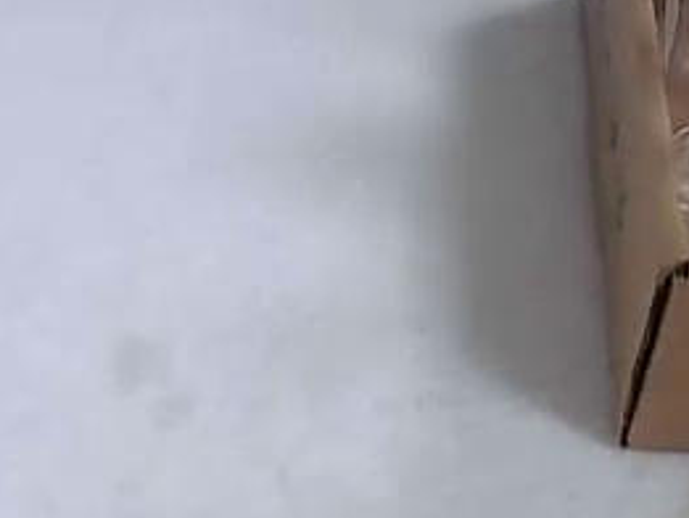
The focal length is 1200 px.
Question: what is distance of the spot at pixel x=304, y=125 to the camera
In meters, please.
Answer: 0.331

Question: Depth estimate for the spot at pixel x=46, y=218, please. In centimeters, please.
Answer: 30.8

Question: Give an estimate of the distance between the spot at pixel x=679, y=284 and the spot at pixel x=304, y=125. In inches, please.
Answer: 5.5

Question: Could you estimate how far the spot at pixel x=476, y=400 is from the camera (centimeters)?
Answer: 27.1

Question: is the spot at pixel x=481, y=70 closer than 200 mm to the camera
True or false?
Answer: false

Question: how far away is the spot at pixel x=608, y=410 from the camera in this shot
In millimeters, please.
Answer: 266

